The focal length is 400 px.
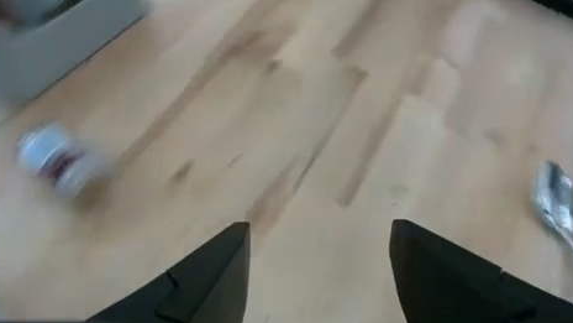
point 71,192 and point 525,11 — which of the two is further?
point 525,11

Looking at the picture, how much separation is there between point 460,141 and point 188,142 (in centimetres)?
25.3

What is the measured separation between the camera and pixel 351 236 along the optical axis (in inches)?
12.17

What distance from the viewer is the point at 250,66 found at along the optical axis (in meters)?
0.390

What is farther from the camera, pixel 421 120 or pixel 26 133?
pixel 421 120

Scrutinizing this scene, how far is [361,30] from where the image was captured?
44.9cm

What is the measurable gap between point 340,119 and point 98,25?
22.8 centimetres

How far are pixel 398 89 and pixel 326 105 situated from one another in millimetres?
83

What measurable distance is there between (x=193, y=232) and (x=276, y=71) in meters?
0.181

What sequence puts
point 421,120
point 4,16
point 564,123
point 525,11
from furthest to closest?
point 525,11
point 564,123
point 421,120
point 4,16

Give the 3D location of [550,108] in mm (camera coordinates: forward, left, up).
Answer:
(432, -287, 58)

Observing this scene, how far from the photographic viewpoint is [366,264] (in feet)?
0.981

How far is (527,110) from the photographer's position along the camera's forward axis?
0.424 m

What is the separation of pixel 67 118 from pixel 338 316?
26.2 cm

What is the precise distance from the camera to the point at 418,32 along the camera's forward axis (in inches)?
18.25

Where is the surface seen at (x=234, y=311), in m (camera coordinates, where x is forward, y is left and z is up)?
(0.085, 0.011, -0.032)

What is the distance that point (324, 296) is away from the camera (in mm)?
280

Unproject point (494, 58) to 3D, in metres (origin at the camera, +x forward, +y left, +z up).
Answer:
(0.462, -0.241, 0.119)

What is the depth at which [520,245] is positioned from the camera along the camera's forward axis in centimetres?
33.0

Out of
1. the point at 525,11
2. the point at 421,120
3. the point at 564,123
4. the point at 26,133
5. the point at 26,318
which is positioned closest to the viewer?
the point at 26,318

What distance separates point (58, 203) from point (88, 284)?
0.213 feet

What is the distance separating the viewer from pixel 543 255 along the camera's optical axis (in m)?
0.329

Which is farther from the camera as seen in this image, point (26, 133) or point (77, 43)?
point (77, 43)
